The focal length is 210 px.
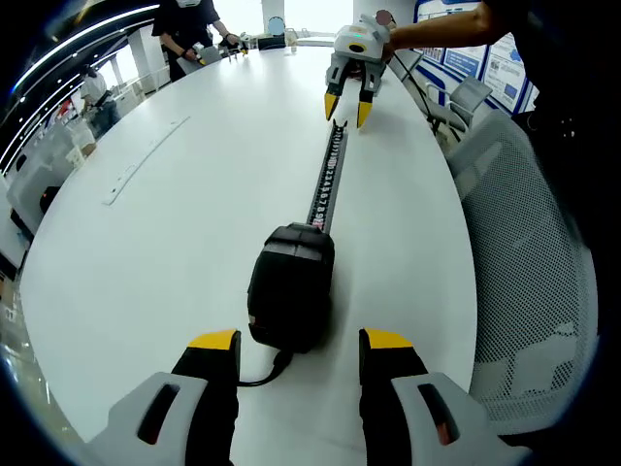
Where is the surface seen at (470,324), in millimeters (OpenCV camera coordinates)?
(186, 99, 162)

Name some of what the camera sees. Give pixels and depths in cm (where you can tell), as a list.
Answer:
- mesh chair (524, 244)
- case (292, 292): 10.1 cm

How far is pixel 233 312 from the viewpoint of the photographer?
173mm

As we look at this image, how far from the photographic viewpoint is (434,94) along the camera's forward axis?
7.215ft

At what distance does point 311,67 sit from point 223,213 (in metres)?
0.81

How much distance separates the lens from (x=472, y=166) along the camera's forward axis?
0.27 m

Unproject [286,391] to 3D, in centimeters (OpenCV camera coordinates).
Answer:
(-1.7, 13.0, 13.7)

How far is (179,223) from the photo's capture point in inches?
8.80

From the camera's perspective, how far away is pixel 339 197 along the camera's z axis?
9.61 inches

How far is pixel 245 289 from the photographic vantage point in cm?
18.5

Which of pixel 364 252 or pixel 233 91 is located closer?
pixel 364 252

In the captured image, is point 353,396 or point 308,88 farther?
point 308,88

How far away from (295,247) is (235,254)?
0.12m

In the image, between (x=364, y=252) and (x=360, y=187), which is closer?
(x=364, y=252)

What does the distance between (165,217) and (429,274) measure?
13.15 inches

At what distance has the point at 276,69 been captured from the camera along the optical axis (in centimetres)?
62.3

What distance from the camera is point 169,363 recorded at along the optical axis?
0.14 meters

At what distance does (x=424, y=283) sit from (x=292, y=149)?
0.26 metres
